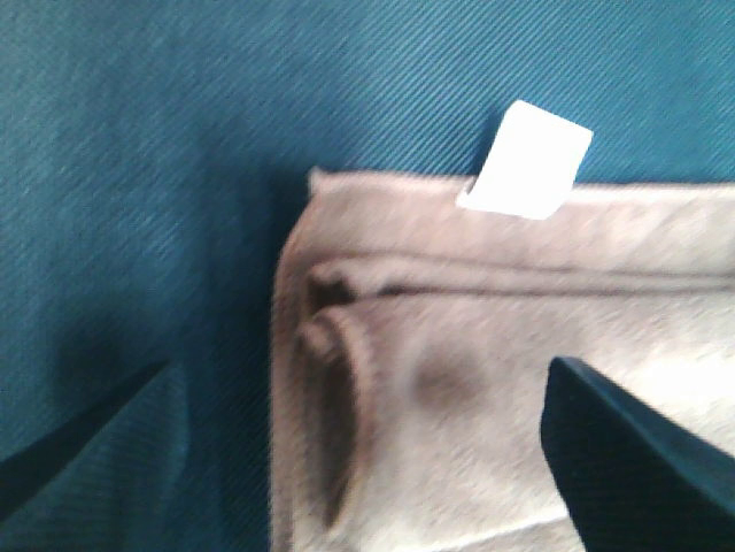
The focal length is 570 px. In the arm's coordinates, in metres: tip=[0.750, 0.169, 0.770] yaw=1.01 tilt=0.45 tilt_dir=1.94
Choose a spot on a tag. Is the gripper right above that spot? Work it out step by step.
Tag: at (524, 181)
Where the gripper would land: (331, 370)
Offset right in the picture ≈ 0.055 m
Offset up in the picture ≈ 0.052 m
Picture right, in the arm's axes = (cos(yaw), sin(yaw)) = (cos(1.01), sin(1.01)) = (0.532, 0.847)
Picture up, in the arm's axes = (-sin(yaw), cos(yaw)) = (-0.847, 0.532)
Move = offset right × picture right + offset up × picture up = 0.055 × (0.532, 0.847) + 0.052 × (-0.847, 0.532) = (-0.015, 0.074) m
Target = tip + move = (0.750, 0.169) + (-0.015, 0.074) = (0.735, 0.243) m
Length of the move = √((-0.015)² + 0.074²) = 0.076 m
Lined up (within 0.02 m)? 0.076 ≥ 0.02, so no
